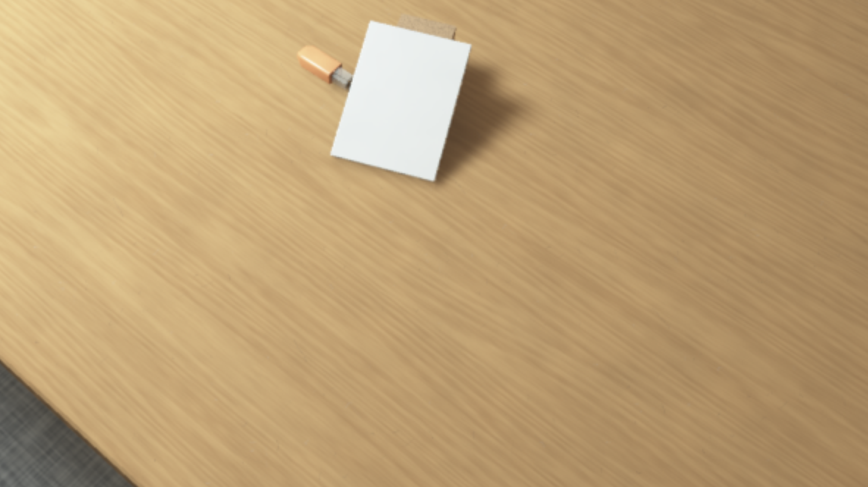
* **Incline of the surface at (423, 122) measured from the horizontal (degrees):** 24
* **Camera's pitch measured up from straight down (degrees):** 32
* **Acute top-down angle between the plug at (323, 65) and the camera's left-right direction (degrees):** 37
